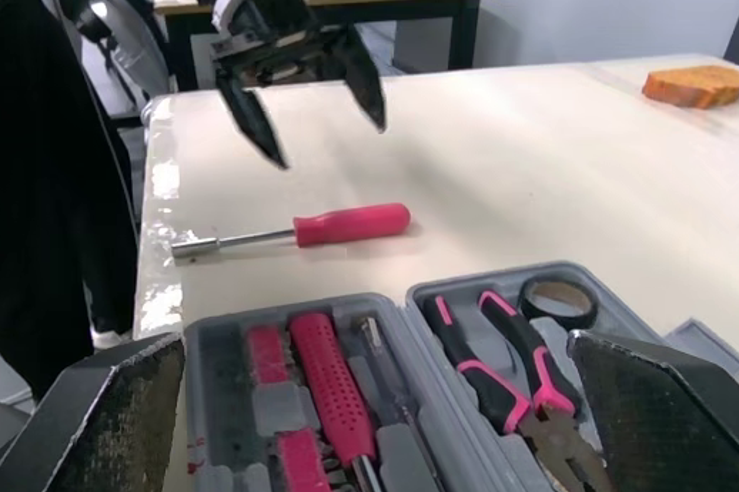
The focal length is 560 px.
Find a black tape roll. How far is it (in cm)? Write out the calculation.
Pixel: (567, 301)
Edges: (520, 292), (596, 311)
Size in the image = sqrt((596 - 520)^2 + (311 - 292)^2) = 78 px
Physical size ≈ 4.2 cm
Depth = focal length * physical size / size in the image = 560 * 4.2 / 78 = 30.2 cm
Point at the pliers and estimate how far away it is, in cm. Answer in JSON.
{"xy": [544, 419], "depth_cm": 25.4}
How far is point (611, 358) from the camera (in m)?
0.087
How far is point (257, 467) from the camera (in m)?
0.243
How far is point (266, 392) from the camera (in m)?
0.272
